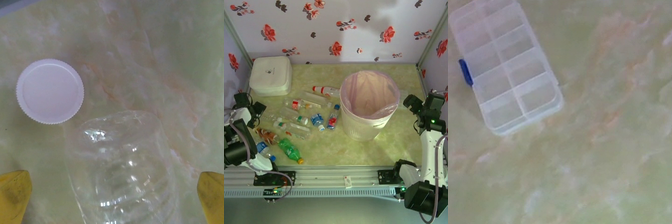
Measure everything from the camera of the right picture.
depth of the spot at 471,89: 34.7 cm.
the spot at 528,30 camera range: 33.4 cm.
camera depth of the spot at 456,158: 33.0 cm.
